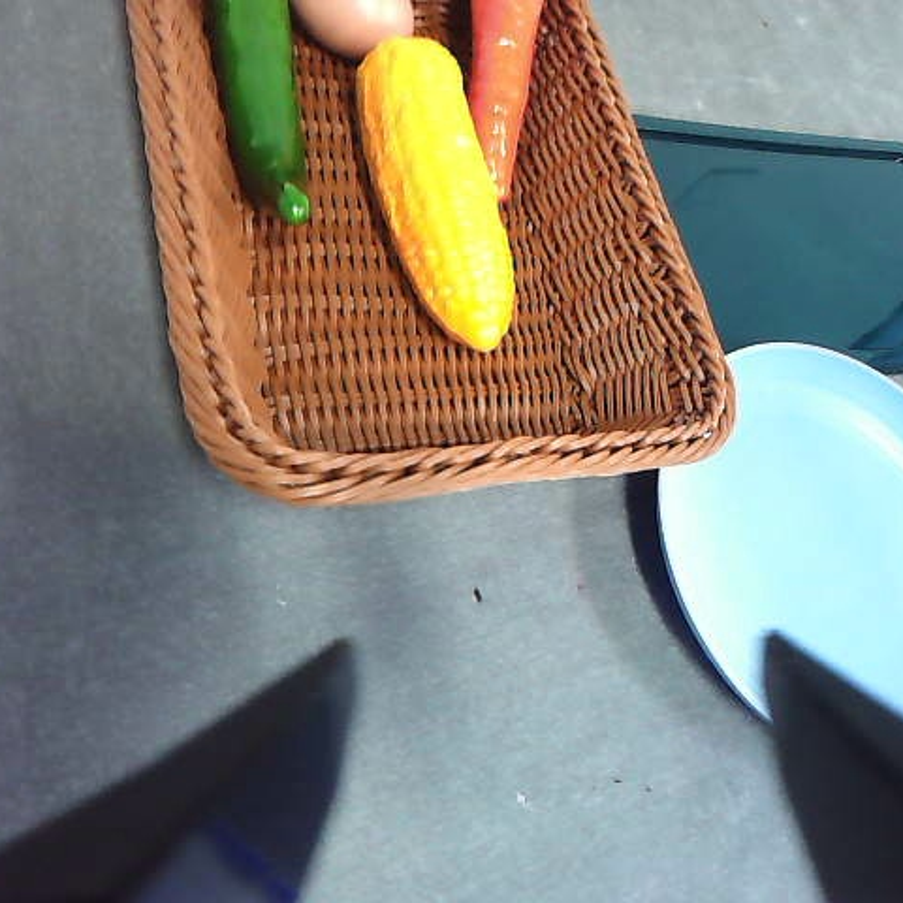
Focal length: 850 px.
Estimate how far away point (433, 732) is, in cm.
29.3
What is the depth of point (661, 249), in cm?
35.0
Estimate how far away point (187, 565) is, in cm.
28.2
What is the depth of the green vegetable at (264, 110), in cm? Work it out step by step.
Real size ≈ 2.7 cm
Endpoints: (226, 115), (299, 107)
Size in the image = √((299 − 226)² + (115 − 107)²) = 73 px
Distance = focal length × real size / size in the image = 850 × 2.7 / 73 = 31.4 cm
